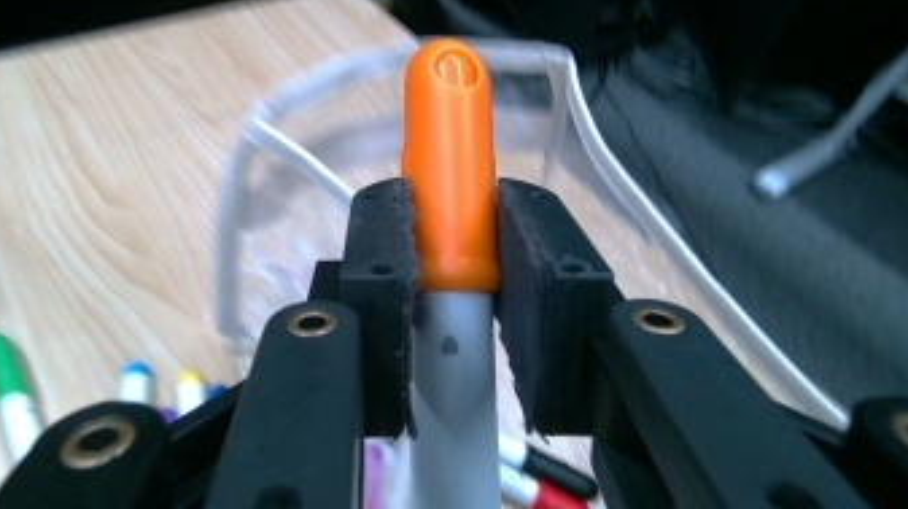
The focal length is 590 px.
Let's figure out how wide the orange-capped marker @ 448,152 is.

1.8 centimeters.

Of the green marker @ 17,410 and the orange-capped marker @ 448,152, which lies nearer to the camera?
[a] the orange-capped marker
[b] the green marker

a

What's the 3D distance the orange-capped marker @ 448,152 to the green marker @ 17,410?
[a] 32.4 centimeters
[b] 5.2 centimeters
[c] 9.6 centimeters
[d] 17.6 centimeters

a

